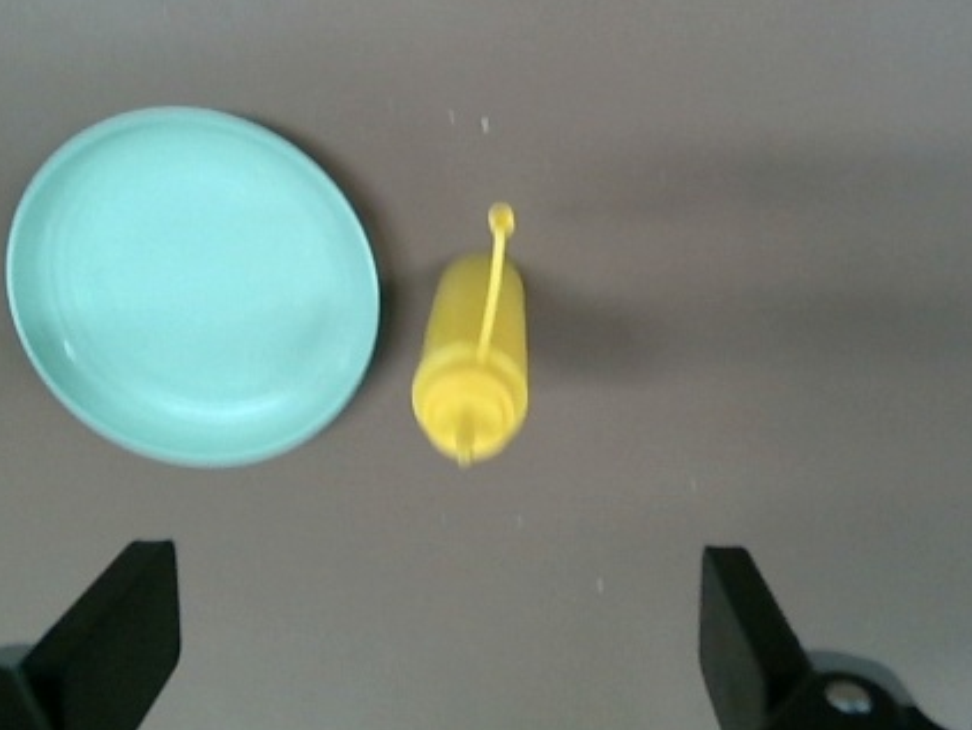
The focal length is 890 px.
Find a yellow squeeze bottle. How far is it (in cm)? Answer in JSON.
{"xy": [468, 392], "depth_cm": 35.4}
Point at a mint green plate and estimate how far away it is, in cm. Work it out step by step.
Position in the image: (192, 282)
Edge pixels: (8, 287), (376, 287)
Size in the image = 376 - 8 = 368 px
Actual size ≈ 19.8 cm
Depth = focal length * actual size / size in the image = 890 * 19.8 / 368 = 47.9 cm
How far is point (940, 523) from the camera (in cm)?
54.1
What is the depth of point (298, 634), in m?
0.56
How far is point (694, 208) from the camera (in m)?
0.49
